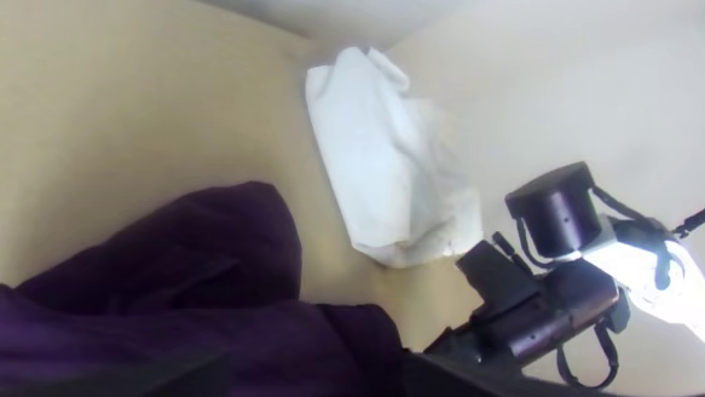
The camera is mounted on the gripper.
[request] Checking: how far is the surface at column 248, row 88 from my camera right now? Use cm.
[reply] 35.8cm
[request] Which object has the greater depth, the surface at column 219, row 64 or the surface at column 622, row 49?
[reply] the surface at column 622, row 49
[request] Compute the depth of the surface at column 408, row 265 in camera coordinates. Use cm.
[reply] 46.9cm
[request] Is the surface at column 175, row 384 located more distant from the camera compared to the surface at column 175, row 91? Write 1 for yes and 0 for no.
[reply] 0
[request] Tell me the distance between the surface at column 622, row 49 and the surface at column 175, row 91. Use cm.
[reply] 121.4cm
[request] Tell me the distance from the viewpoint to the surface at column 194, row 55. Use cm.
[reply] 31.4cm
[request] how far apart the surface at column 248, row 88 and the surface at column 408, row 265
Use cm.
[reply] 25.9cm
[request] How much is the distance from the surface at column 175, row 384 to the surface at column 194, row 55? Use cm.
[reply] 30.7cm
